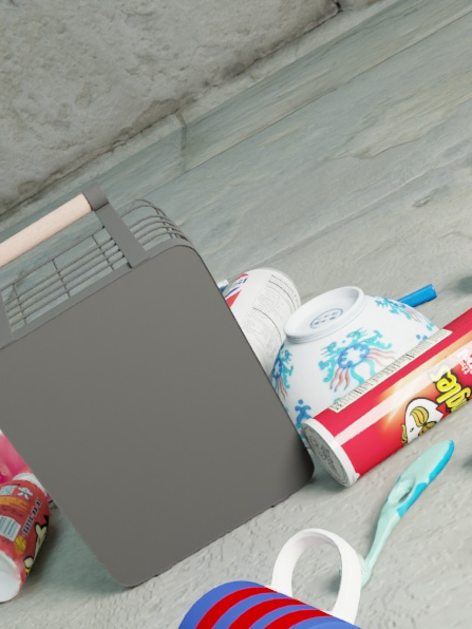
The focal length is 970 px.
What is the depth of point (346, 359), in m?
0.696
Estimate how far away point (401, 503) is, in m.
0.570
